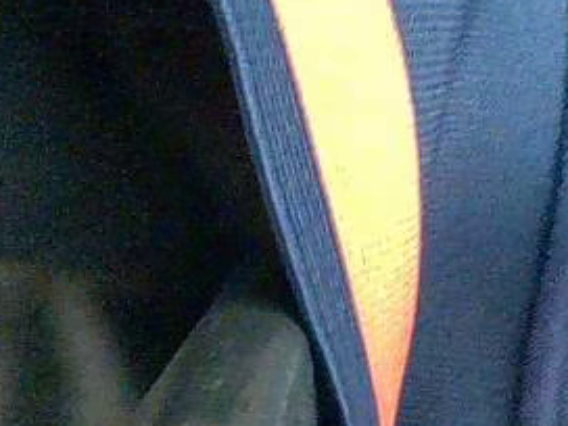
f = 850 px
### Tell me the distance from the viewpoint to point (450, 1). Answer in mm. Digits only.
108

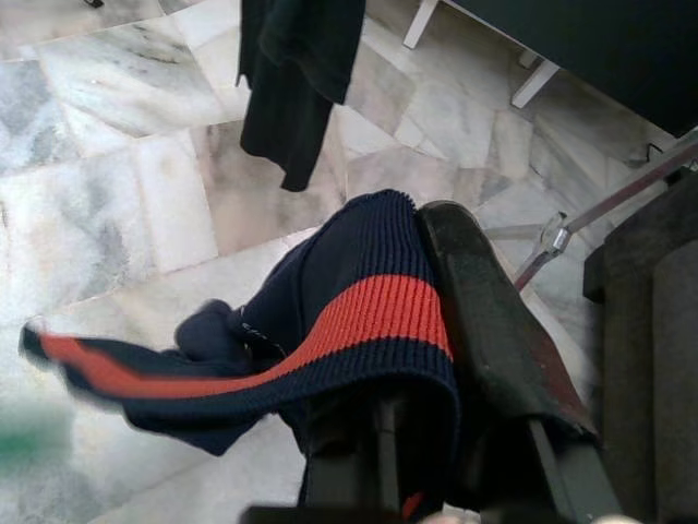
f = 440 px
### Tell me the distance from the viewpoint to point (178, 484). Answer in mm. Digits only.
684

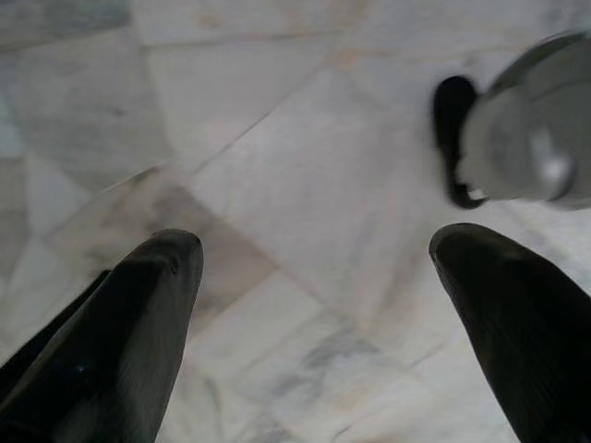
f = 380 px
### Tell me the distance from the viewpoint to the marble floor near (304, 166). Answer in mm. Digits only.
625

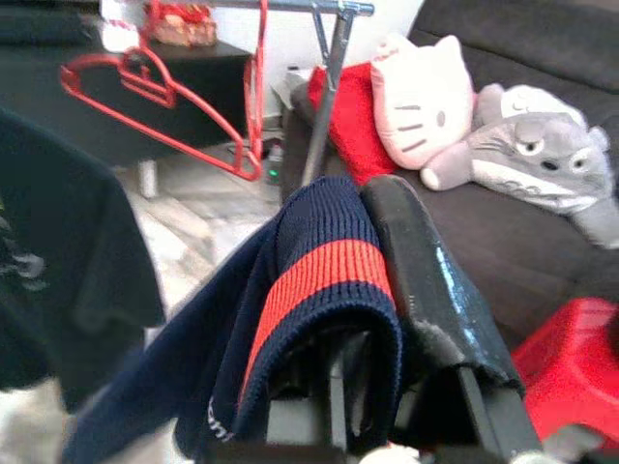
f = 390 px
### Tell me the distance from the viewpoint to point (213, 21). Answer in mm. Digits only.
1124

